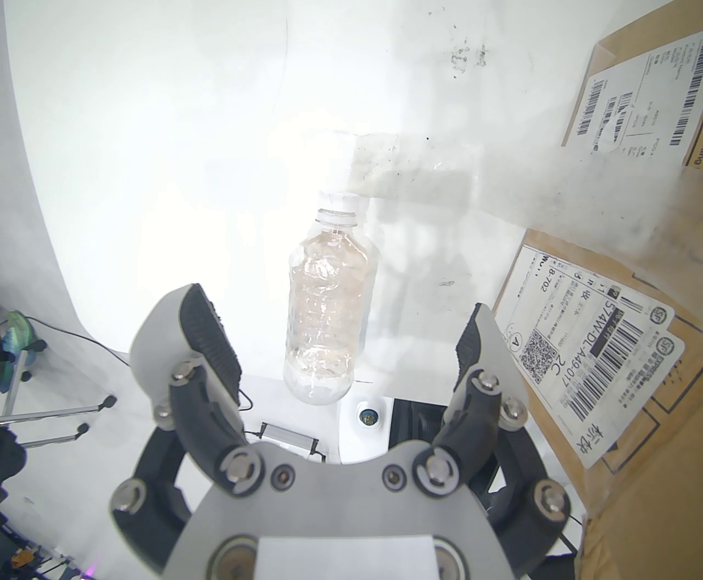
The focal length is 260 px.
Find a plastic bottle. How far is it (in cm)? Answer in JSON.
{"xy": [329, 285], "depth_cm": 19.2}
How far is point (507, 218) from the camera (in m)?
0.207
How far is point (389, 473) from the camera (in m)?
0.061
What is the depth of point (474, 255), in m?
0.223
